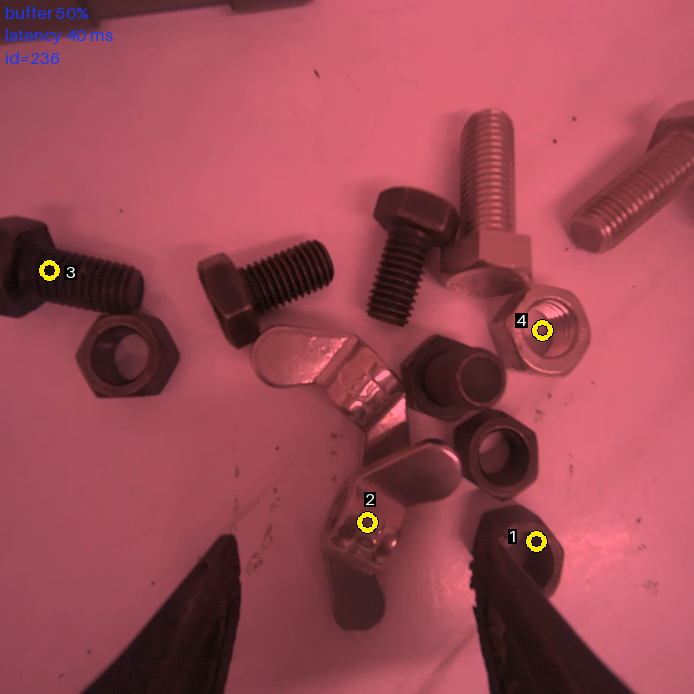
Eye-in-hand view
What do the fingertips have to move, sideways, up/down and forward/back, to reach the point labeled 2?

right: 0.3 cm / up: 0.7 cm / forward: 0.5 cm

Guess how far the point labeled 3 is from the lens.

9.8 cm

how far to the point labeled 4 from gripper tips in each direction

right: 5.9 cm / up: 3.4 cm / forward: 4.9 cm

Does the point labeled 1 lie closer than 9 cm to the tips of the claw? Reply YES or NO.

YES

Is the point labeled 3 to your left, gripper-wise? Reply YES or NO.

YES

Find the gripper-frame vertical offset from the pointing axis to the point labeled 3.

up: 5.8 cm

